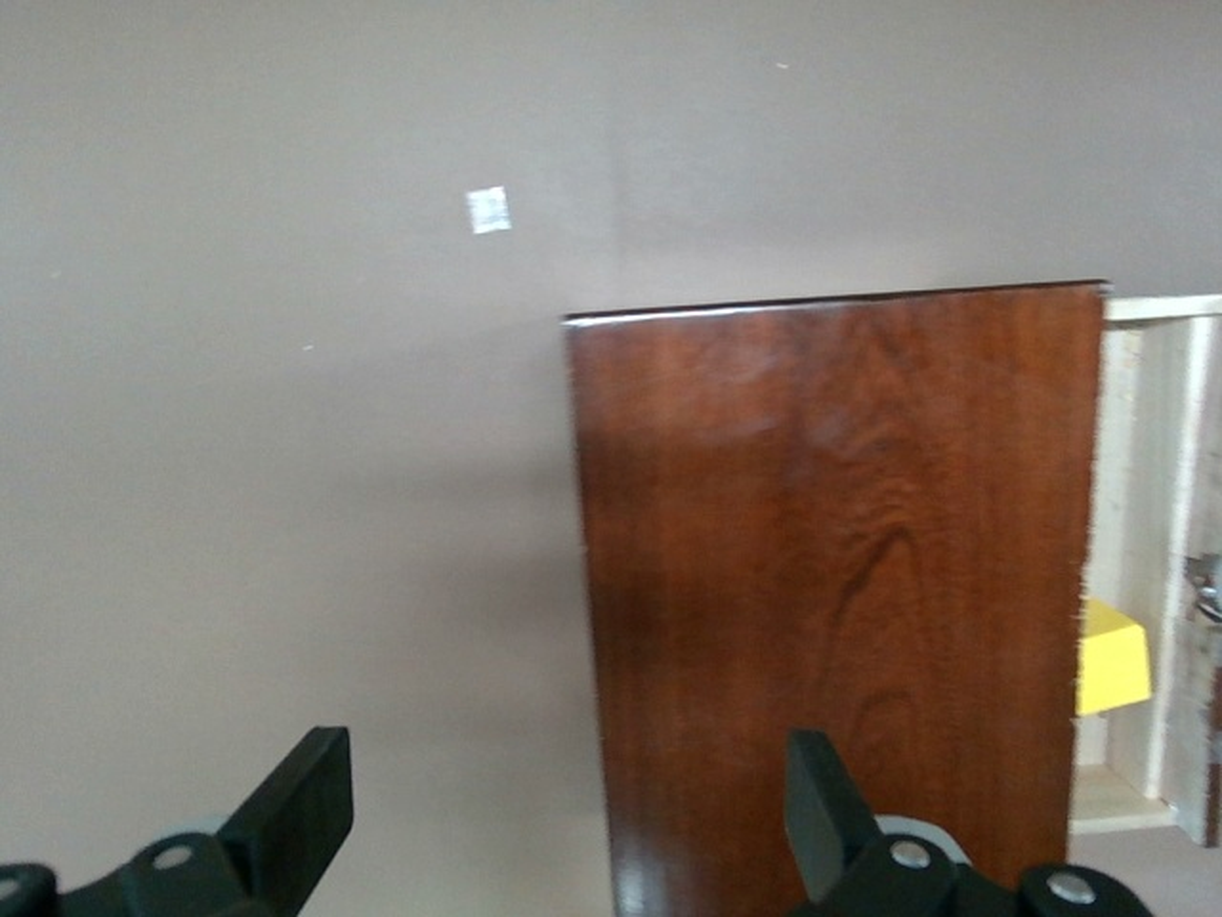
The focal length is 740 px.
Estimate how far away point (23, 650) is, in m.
0.59
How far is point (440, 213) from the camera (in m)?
0.53
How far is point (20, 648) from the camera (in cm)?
59.1
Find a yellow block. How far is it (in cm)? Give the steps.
Pixel: (1114, 654)
Opposite edges: (1114, 608), (1114, 707)
Span in the image = 707 − 608 = 99 px
Physical span ≈ 5.9 cm
Distance = focal length × physical span / span in the image = 740 × 5.9 / 99 = 44.1 cm
